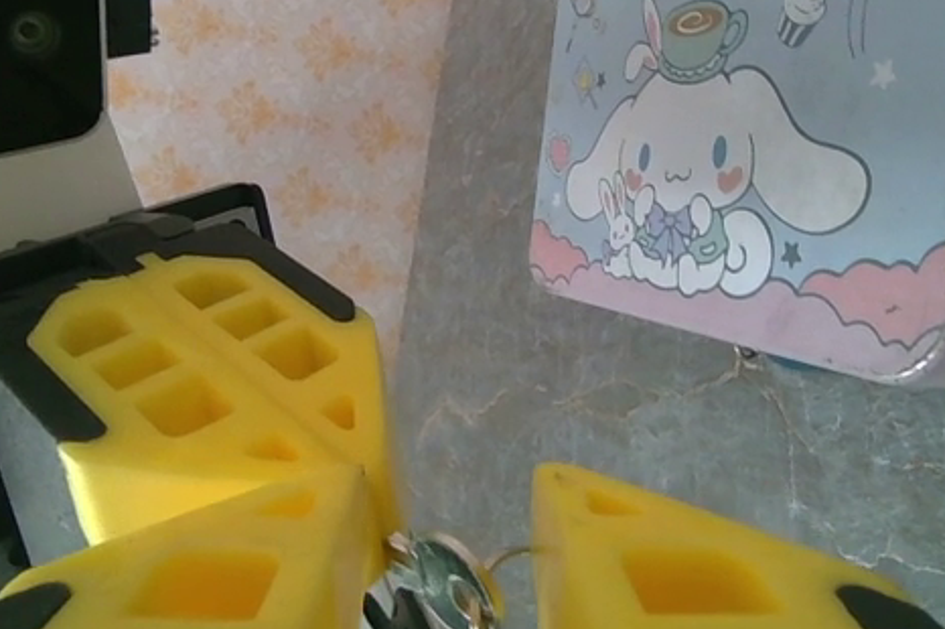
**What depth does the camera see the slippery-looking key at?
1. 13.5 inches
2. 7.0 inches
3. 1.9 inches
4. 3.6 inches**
4. 3.6 inches

